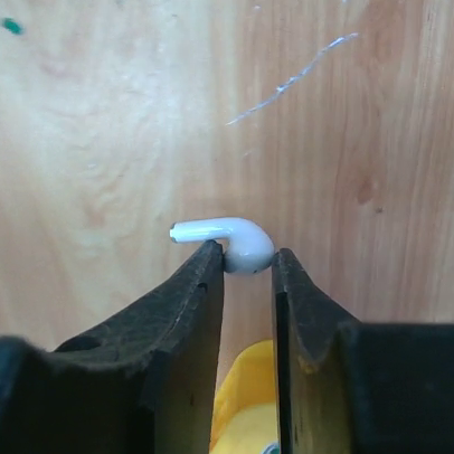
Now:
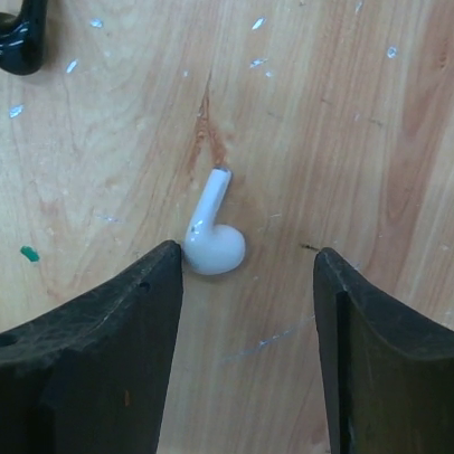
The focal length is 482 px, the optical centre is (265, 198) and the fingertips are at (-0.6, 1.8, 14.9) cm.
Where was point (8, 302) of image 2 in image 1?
[6, 86]
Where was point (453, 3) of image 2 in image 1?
out of view
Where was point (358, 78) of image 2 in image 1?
out of view
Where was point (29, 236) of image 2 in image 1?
[6, 5]
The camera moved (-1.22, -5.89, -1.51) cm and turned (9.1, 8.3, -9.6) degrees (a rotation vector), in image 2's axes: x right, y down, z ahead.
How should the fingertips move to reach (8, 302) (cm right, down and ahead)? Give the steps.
Same point in image 1: (6, 86)
Lens distortion: small
With the camera's turn undone = (6, 86) rotated by (-9.1, -8.3, 9.6) degrees = (-63, 108)
Disparity in y = 108 − 302 = -194 px
Pixels from centre = 108 − 198 = -90 px
Depth = (focal length × move down − pixels from centre × move ahead) / disparity = (482 × (-5.89) − (-90) × (-1.51)) / (-194) = (-2838.98 − 135.9) / (-194) = -2974.88 / (-194) = 15.3 cm
Right of the camera = (x − centre x) × depth / focal length = (8 − 265) × 15.3 / 482 = -8.2 cm
Down from the camera = (y − centre y) × depth / focal length = (302 − 198) × 15.3 / 482 = 3.3 cm
From the fingertips = (right, down, depth) − fingertips = (-8.2, 3.3, 15.3) − (-0.6, 1.8, 14.9) = (-7.6, 1.5, 0.4) cm
Would the fingertips close on that exact spot? no
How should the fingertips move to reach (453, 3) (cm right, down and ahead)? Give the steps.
Same point in image 1: out of view, so can't triangulate
Depth by eye ≈ 13.9 cm
Right of the camera = (x − centre x) × depth / focal length = (453 − 265) × 13.9 / 482 = 5.4 cm
Down from the camera = (y − centre y) × depth / focal length = (3 − 198) × 13.9 / 482 = -5.6 cm
From the fingertips = (right, down, depth) − fingertips = (5.4, -5.6, 13.9) − (-0.6, 1.8, 14.9) = (6.0, -7.4, -1.0) cm
Would the fingertips close on that exact spot? no
